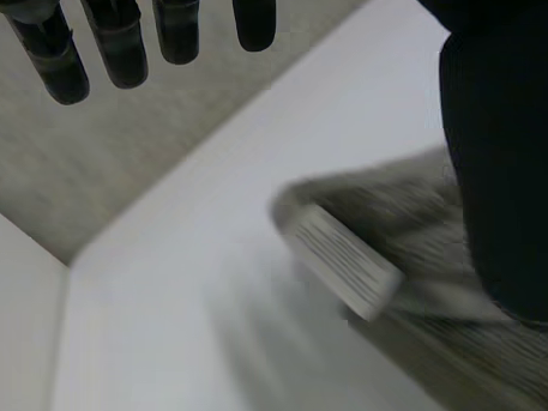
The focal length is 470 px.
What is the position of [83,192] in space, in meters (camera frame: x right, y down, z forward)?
(-0.251, -0.017, 0.619)

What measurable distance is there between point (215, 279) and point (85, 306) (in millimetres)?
198

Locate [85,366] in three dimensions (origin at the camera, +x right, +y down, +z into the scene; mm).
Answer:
(-161, 138, 394)

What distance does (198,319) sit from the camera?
13.64 inches

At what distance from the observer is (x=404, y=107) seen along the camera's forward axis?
39.4cm

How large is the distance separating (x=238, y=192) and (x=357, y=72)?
0.181 metres

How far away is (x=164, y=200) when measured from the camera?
22.69 inches

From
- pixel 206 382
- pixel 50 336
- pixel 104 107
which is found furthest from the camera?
pixel 104 107

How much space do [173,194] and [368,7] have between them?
1.172 feet

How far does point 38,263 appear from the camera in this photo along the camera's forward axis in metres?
0.566

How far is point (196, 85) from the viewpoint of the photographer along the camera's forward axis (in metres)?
0.621

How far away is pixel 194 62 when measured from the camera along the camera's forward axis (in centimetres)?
61.0

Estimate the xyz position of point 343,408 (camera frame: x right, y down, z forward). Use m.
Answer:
(0.033, 0.096, 0.218)

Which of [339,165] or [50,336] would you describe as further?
[50,336]

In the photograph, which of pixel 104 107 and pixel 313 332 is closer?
pixel 313 332

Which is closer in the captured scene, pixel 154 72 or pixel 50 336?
pixel 50 336

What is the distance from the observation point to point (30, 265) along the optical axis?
544 millimetres

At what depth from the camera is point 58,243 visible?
62.5 centimetres

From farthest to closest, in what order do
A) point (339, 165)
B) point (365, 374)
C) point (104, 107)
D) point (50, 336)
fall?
point (104, 107) > point (50, 336) > point (339, 165) > point (365, 374)

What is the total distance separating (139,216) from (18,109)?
190mm

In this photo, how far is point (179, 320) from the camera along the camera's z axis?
36.1 centimetres

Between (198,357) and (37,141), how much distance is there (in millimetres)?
405

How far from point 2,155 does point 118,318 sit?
292mm
